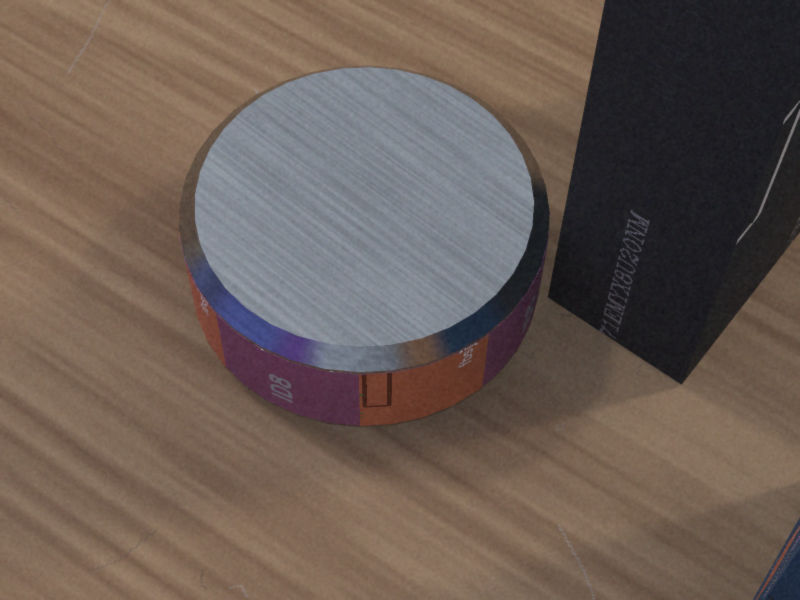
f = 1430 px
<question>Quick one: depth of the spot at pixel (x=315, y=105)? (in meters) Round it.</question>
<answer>0.34</answer>
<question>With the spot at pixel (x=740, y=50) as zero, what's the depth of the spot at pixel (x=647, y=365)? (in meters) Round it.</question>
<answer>0.10</answer>
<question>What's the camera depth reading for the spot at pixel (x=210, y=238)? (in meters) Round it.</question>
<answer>0.32</answer>
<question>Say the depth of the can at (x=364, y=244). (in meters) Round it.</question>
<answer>0.32</answer>
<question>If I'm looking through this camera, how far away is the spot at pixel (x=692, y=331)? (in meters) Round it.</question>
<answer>0.32</answer>
